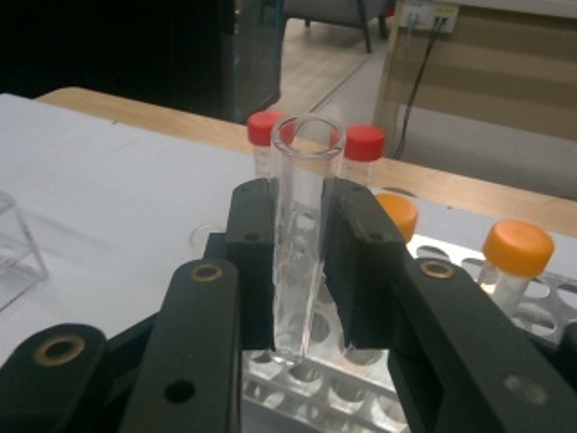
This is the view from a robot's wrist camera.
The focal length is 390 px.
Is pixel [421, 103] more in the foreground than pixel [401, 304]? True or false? False
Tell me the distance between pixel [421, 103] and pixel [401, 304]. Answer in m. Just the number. 1.5
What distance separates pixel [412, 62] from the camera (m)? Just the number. 1.4
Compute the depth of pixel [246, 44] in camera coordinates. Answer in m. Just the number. 1.6
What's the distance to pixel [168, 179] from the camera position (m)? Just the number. 0.4
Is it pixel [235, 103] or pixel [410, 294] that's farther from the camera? pixel [235, 103]
